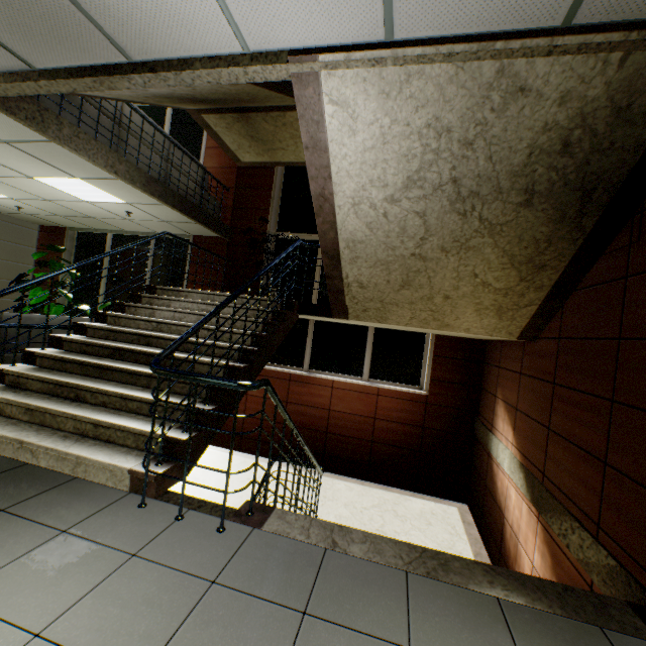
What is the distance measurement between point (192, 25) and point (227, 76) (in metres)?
0.35

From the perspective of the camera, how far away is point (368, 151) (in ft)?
8.82

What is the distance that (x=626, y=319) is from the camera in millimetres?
2543

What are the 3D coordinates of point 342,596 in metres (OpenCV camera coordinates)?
(0.10, 1.44, 1.71)

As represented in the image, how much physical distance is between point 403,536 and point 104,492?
4.55m

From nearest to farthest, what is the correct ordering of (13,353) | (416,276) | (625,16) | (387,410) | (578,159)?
(625,16), (578,159), (416,276), (13,353), (387,410)

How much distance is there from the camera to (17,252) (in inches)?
347

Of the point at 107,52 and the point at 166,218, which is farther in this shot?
the point at 166,218

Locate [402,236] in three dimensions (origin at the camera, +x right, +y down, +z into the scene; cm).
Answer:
(81, -89, 332)

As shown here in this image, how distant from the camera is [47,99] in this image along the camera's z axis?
400 cm

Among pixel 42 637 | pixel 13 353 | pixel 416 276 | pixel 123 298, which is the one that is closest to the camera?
pixel 42 637

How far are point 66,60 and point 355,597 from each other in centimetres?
434

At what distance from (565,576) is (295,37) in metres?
4.88

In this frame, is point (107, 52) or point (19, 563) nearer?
point (19, 563)

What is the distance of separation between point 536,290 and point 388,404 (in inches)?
161

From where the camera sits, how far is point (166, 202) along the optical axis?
18.5 ft

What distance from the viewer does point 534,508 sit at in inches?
144

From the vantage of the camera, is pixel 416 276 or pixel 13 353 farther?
pixel 13 353

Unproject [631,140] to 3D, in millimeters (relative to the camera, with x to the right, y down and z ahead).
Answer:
(2116, -1250, 2217)

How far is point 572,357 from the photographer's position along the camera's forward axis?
10.6 feet

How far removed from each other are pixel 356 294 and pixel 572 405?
2558 mm

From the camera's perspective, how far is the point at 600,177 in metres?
2.45

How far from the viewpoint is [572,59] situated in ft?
6.40
